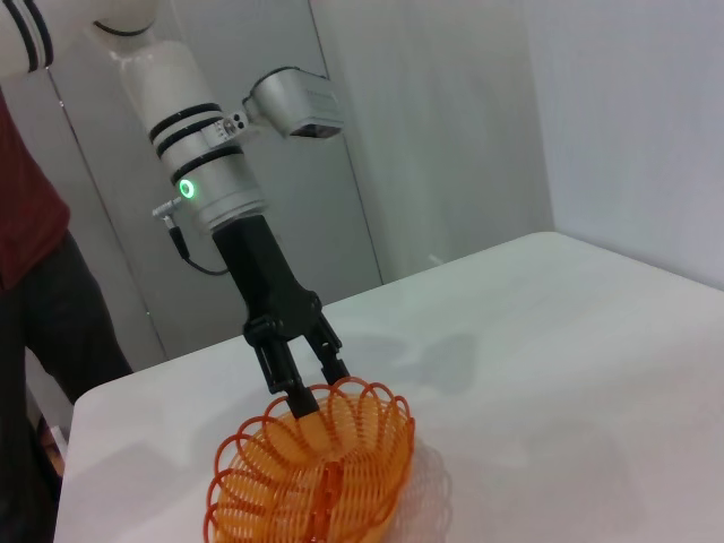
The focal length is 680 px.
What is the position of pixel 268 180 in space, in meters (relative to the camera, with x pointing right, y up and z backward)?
(-0.282, 0.261, -1.914)

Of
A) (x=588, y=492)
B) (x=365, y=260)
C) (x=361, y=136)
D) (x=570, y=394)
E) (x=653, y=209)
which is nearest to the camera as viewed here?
(x=588, y=492)

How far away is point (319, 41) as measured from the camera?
5.875 feet

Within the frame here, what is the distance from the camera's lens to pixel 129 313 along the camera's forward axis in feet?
6.30

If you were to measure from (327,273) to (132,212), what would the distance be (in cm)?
57.0

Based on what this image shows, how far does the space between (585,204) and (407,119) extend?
2.322 feet

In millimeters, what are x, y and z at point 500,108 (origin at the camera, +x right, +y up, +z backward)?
(206, 260, -1080)

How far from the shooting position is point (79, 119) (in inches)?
67.19

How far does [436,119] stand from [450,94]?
0.326ft

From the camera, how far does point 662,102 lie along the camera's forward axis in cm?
62.1

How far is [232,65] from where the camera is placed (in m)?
1.76

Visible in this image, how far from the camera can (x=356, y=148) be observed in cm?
182.6

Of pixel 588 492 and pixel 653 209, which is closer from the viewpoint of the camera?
pixel 588 492

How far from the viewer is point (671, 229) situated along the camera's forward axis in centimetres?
67.3

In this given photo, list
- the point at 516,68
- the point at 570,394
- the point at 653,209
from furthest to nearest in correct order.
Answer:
the point at 516,68, the point at 653,209, the point at 570,394

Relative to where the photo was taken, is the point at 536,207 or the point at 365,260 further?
the point at 365,260

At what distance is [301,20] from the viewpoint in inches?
69.58

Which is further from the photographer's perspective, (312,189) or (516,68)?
(312,189)

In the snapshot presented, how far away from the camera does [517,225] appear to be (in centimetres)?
116.1

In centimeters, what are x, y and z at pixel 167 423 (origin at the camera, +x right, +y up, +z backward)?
(-18.5, -13.8, -63.4)

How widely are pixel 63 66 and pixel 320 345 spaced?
1.44 metres

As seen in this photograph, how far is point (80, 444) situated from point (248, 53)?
4.400 feet

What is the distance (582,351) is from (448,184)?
80.2 cm
